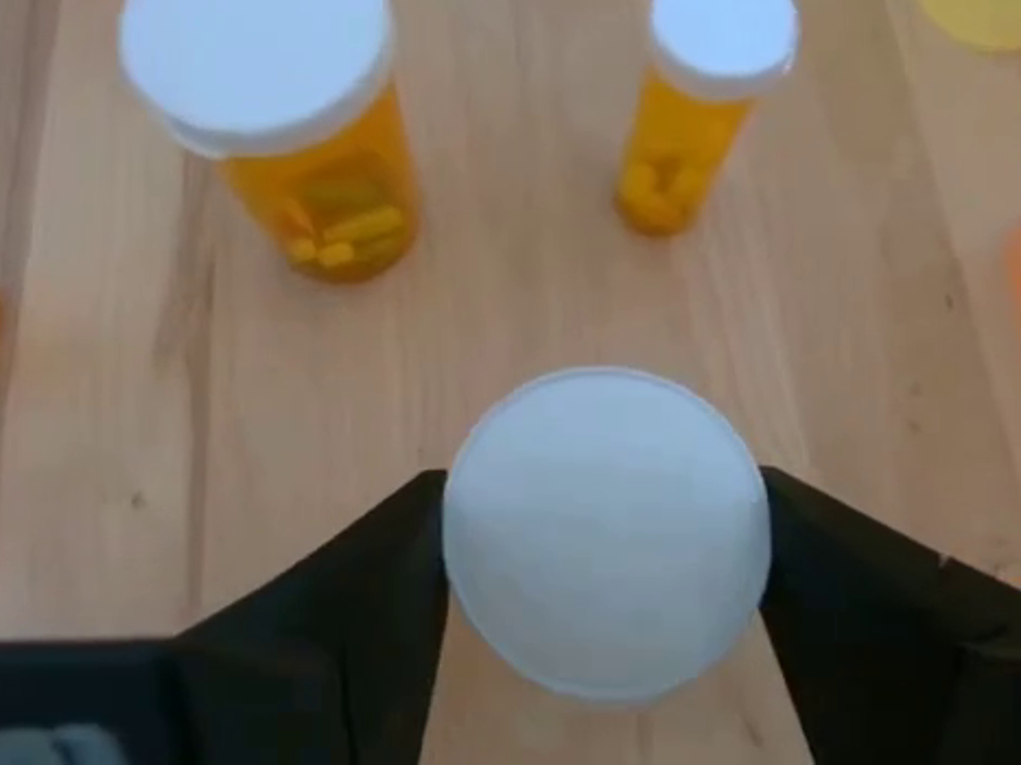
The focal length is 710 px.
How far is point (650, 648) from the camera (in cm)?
9.1
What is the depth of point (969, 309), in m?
0.175
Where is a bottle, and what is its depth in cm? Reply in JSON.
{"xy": [252, 53], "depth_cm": 11.6}
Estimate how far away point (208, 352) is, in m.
0.170
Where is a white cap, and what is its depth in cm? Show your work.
Location: (606, 514)
Endpoints: (607, 368), (607, 700)
Apparent size = 700 - 368 = 332 px
True size ≈ 4.4 cm
Depth = focal length × true size / apparent size = 710 × 4.4 / 332 = 9.4 cm
